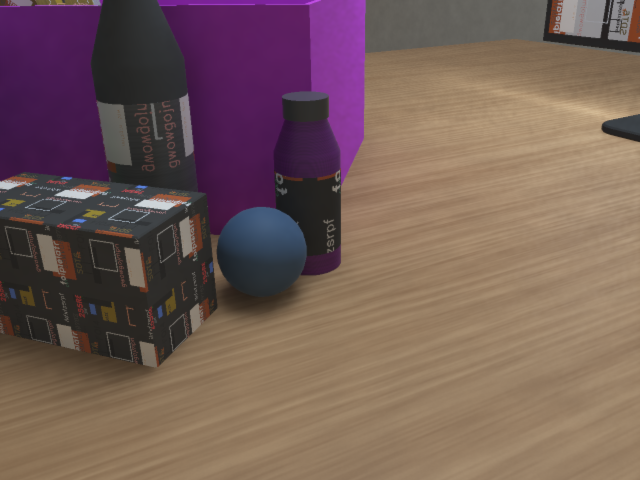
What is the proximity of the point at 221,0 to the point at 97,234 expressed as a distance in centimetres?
48.2

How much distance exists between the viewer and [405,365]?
0.334 metres

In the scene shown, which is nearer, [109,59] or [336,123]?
[109,59]

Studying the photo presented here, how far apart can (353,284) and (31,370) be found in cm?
19.8

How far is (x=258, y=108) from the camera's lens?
17.62 inches

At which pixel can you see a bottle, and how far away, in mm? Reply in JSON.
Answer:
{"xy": [310, 178], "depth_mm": 401}

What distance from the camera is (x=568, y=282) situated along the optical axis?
0.414 meters

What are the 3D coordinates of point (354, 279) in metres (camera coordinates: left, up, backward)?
(-0.023, -0.027, -0.424)

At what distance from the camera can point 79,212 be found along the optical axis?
0.335 meters

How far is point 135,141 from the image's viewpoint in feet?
1.341

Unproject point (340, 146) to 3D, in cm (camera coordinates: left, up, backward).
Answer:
(-1.9, 8.6, -57.7)

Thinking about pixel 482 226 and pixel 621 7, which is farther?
pixel 621 7

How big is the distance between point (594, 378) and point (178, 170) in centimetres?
28.5

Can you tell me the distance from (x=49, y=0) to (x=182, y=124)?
0.221 m

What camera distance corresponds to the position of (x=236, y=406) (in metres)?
0.306

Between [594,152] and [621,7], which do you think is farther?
[621,7]

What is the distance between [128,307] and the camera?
324 mm

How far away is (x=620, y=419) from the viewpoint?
0.292 m

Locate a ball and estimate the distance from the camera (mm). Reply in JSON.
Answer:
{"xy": [261, 251], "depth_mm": 371}
